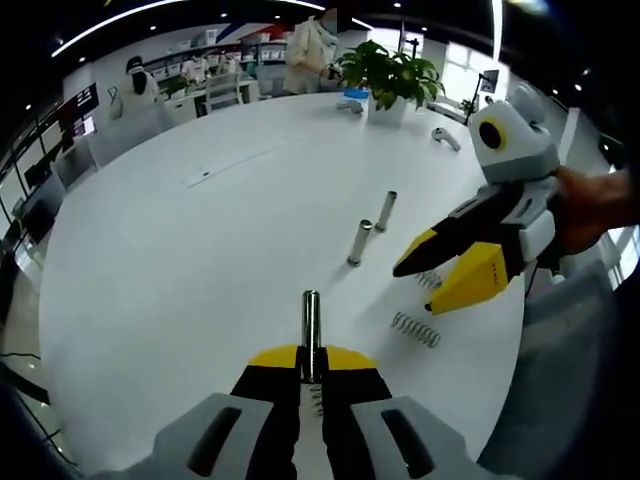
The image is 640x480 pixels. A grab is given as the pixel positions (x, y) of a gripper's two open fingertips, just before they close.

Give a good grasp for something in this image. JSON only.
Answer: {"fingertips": [[371, 216], [399, 209]]}

